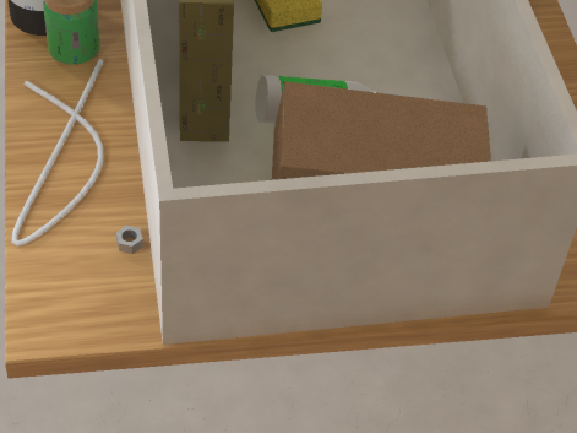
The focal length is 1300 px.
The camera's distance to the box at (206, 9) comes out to 1.32 m.
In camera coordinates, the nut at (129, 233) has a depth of 1.38 m.
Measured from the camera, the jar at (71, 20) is 1.49 m away.
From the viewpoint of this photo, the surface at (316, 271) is 1.25 m away.
